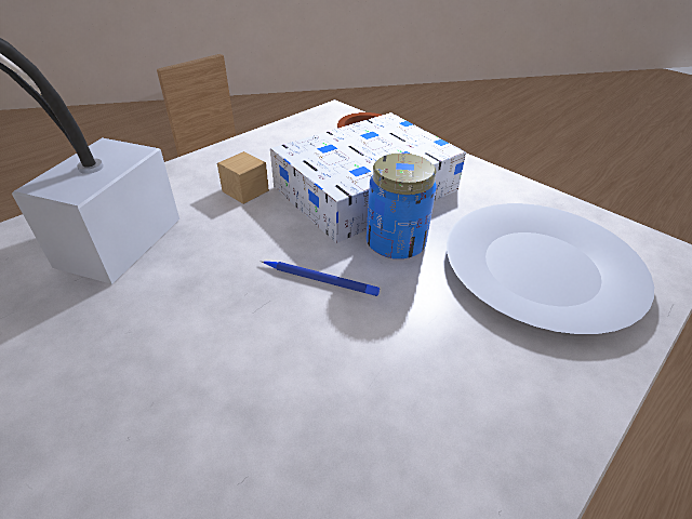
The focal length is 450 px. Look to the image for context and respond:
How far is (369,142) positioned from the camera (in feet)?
2.026

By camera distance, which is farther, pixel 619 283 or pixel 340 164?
pixel 340 164

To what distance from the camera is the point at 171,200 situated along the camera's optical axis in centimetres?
54.9

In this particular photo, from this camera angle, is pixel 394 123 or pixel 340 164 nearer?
pixel 340 164

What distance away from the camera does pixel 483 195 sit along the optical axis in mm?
634

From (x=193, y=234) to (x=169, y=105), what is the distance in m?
2.059

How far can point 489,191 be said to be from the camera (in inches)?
25.21

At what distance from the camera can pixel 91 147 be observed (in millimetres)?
506

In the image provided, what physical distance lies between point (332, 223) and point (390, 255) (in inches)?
3.14

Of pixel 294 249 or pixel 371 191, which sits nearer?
pixel 371 191

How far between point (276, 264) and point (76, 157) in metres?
0.246

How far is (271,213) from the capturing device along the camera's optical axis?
1.937 feet

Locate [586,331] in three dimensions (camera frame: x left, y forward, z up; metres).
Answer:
(-0.229, 0.427, -0.068)

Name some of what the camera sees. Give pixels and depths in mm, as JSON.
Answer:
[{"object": "jar", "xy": [400, 204], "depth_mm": 469}, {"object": "block", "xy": [243, 176], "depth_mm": 583}, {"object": "plate", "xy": [550, 268], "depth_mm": 512}, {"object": "box", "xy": [345, 170], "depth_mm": 558}]

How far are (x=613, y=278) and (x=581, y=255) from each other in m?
0.047

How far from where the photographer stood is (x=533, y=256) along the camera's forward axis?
1.729 ft

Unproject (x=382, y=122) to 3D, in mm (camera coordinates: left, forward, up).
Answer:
(-54, 666, 203)

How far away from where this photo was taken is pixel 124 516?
1.026 feet
